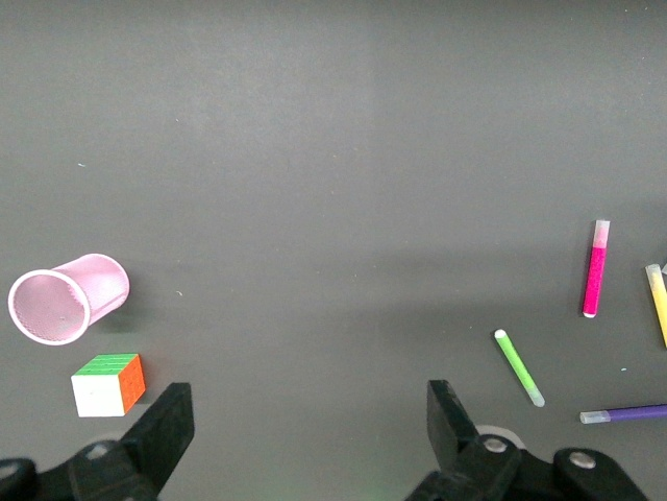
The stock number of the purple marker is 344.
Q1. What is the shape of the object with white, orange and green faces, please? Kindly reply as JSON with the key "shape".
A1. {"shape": "cube"}

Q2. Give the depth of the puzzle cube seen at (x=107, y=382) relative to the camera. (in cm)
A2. about 51.8 cm

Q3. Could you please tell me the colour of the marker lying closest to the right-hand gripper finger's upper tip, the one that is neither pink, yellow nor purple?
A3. Bright green

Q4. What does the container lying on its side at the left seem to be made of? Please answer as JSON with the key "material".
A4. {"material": "plastic"}

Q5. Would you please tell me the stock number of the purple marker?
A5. The stock number of the purple marker is 344.

